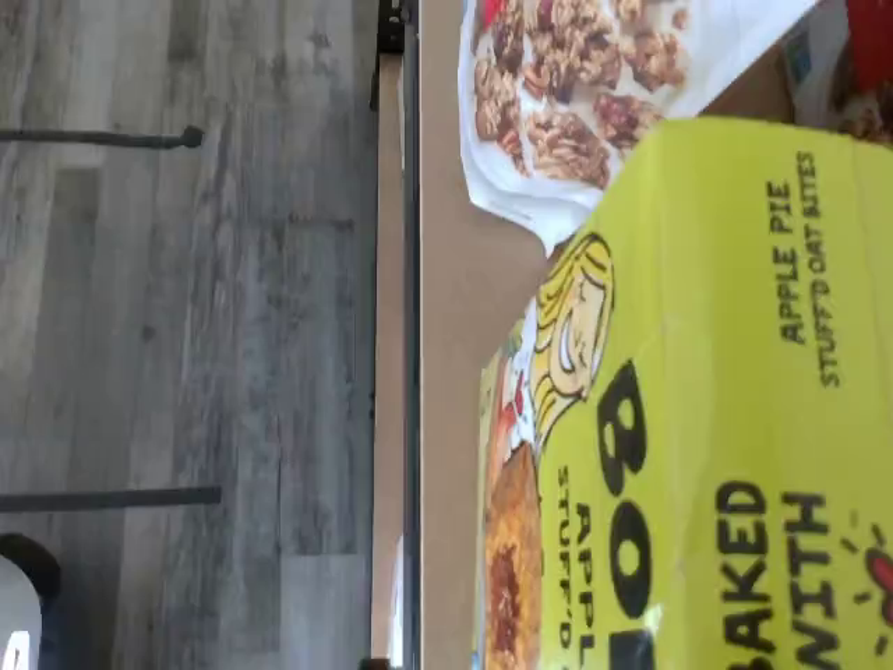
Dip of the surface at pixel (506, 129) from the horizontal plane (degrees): 83
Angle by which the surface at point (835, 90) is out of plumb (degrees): 0
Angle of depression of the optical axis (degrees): 68
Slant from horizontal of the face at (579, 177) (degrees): 90
